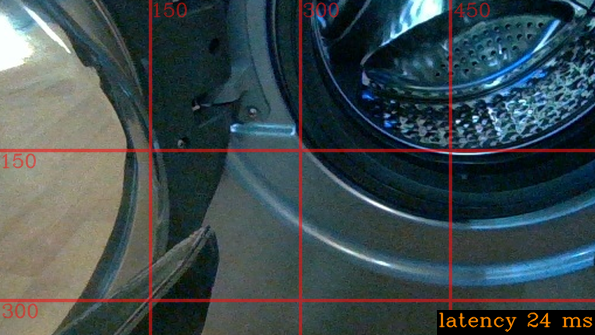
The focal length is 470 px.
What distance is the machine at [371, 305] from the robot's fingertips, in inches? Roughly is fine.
17 in
